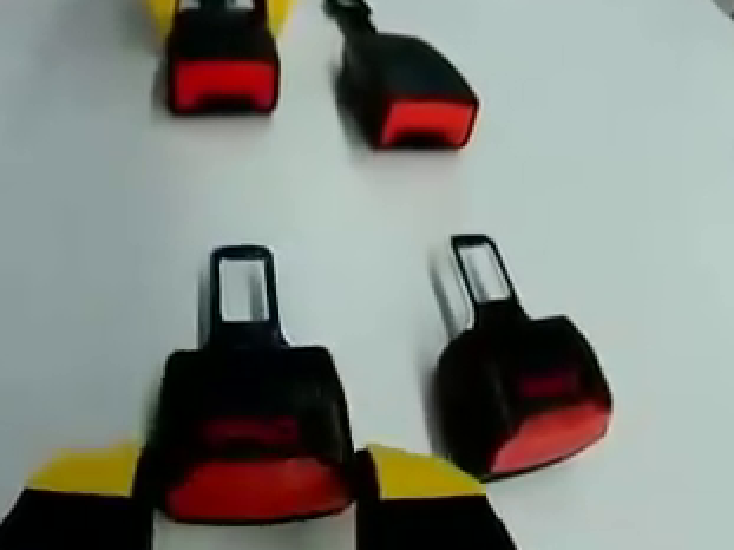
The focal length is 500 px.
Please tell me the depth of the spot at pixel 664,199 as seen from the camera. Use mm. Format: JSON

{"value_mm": 269}

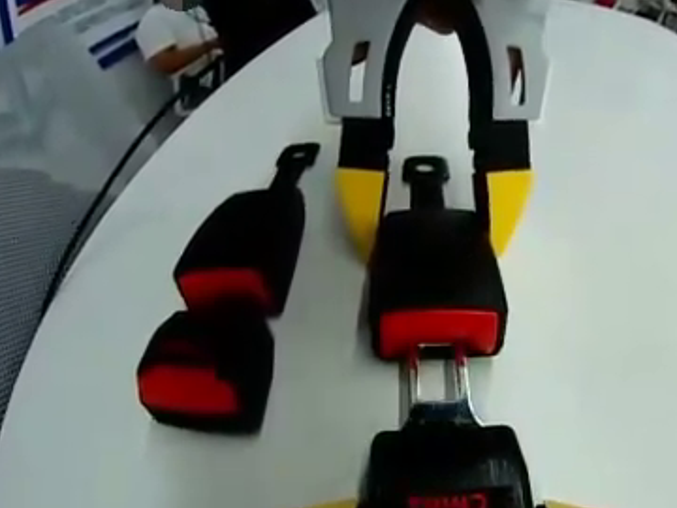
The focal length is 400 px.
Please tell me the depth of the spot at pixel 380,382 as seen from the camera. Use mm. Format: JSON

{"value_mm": 151}

